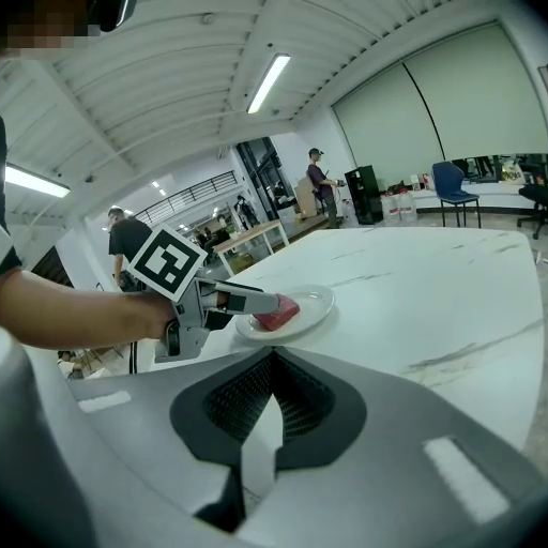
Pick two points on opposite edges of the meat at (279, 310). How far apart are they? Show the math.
Real size ≈ 6.3 cm
Endpoints: (261, 326), (293, 300)
Size in pixels = √((293 − 261)² + (326 − 300)²) = 41 px
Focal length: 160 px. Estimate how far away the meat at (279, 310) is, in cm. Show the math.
Distance from the camera = focal length × real size ÷ size in pixels = 160 × 6.3 ÷ 41 = 24.6 cm
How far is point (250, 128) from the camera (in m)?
3.086
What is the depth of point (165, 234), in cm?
15.0
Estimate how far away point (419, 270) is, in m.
0.217
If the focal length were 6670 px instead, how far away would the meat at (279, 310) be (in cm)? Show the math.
Distance from the camera = focal length × real size ÷ size in pixels = 6670 × 6.3 ÷ 41 = 1024.9 cm
